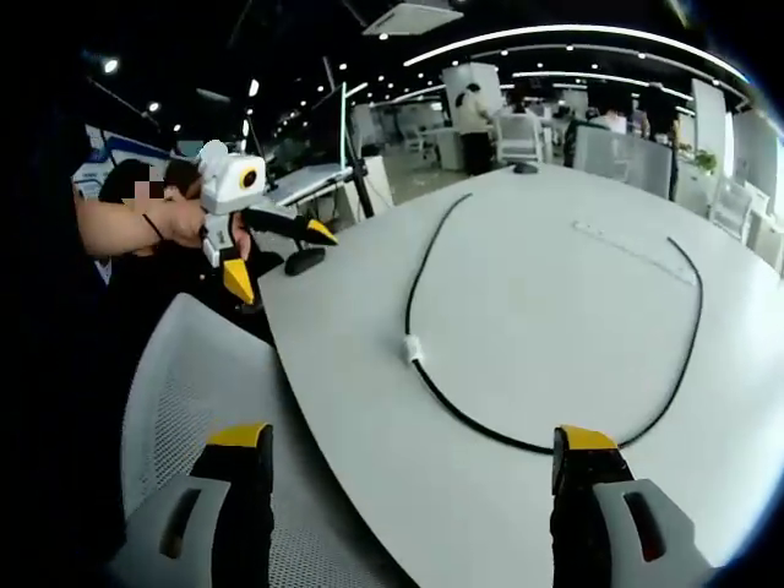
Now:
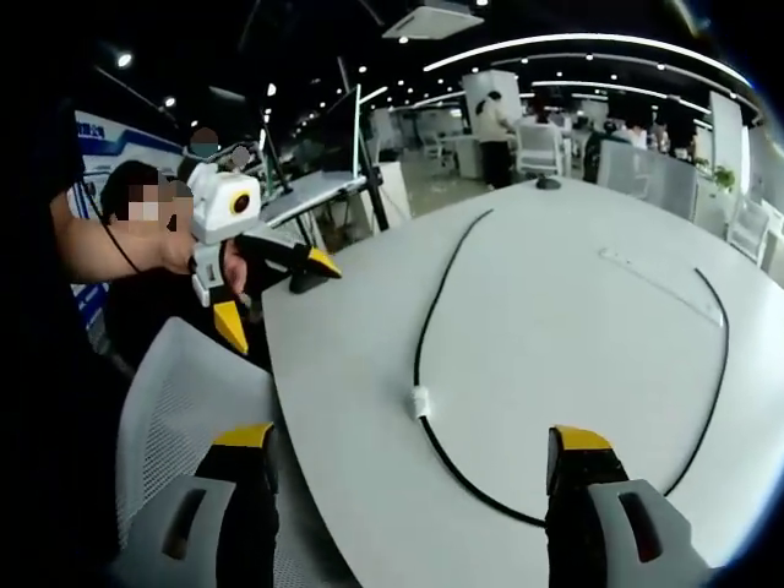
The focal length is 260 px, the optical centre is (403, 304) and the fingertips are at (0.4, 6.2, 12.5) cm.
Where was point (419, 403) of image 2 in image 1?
[411, 349]
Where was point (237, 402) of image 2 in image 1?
[242, 373]
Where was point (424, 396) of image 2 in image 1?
[415, 343]
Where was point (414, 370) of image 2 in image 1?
[405, 326]
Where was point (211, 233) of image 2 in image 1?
[221, 204]
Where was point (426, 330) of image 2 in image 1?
[413, 295]
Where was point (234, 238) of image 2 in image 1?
[241, 211]
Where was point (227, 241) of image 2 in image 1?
[234, 214]
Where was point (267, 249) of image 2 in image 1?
[270, 221]
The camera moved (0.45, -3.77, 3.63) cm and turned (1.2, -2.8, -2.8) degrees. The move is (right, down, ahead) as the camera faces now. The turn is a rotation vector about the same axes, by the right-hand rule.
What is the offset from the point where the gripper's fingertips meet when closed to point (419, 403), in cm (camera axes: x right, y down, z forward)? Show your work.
Same point in image 1: (411, 349)
Lens distortion: too large to triangulate
Depth by eye ~ 23.5 cm
Right of the camera ~ 1.6 cm
Down from the camera ~ 9.5 cm
From the fingertips = (right, down, depth) - fingertips = (1.6, 9.5, 23.5) - (0.4, 6.2, 12.5) = (1.2, 3.3, 11.0) cm
Between the fingers? no
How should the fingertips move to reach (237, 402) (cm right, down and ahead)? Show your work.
Same point in image 1: (242, 373)
Lens distortion: too large to triangulate
Depth by eye ~ 26.0 cm
Right of the camera ~ -20.8 cm
Down from the camera ~ 12.3 cm
From the fingertips = (right, down, depth) - fingertips = (-20.8, 12.3, 26.0) - (0.4, 6.2, 12.5) = (-21.2, 6.1, 13.5) cm
Between the fingers? no
